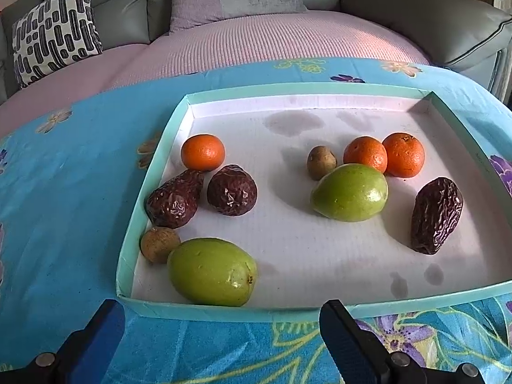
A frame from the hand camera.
Dragging a cursor across the photo from the left edge to the right edge, which would it pass first, the green fruit at (x=210, y=271) or the small brown fruit at (x=322, y=162)?
[A] the small brown fruit [B] the green fruit
B
Suppose the image were accidentally flipped horizontally. Would the green fruit at (x=210, y=271) then show up to the left or right of the small brown fruit at (x=322, y=162)?
[A] right [B] left
A
If a loop walks image rows from top to bottom, which of the green fruit at (x=210, y=271) or the small brown fruit at (x=322, y=162) does it hit last?
[A] the small brown fruit [B] the green fruit
B
